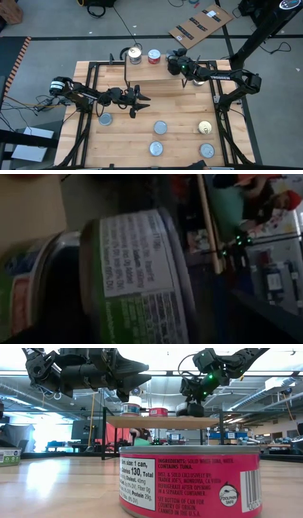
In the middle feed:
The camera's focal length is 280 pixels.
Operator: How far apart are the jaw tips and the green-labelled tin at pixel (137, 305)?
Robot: About 2.8 centimetres.
